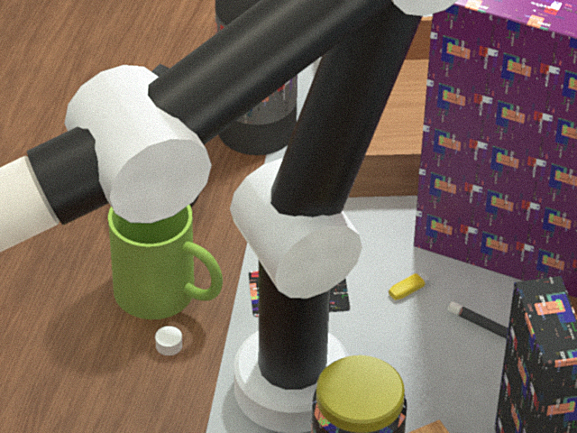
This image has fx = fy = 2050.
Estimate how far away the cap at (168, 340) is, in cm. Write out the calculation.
Actual size ≈ 2.2 cm
Opposite edges: (156, 340), (181, 340)
Size in pixels = 181 - 156 = 25 px
Depth = focal length · actual size / size in pixels = 2050 · 2.2 / 25 = 180.4 cm
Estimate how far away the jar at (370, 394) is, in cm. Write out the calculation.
Actual size ≈ 6.8 cm
Opposite edges: (314, 394), (404, 394)
Size in pixels = 404 - 314 = 90 px
Depth = focal length · actual size / size in pixels = 2050 · 6.8 / 90 = 154.9 cm
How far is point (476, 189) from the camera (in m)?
1.77
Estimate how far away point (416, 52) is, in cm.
201.5
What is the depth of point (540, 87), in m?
1.66
